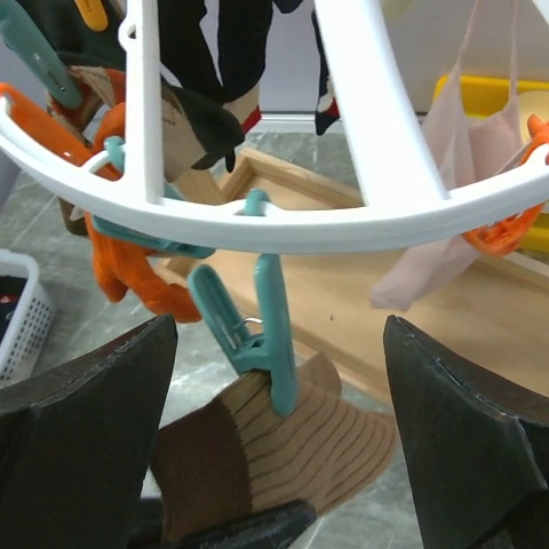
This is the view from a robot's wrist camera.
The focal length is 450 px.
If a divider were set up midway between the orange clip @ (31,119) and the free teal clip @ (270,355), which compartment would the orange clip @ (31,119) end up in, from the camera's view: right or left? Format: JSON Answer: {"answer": "left"}
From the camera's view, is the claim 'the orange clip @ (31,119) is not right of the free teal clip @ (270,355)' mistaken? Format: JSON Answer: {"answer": "no"}
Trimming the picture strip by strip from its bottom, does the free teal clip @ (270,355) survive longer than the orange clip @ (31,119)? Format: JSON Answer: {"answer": "no"}
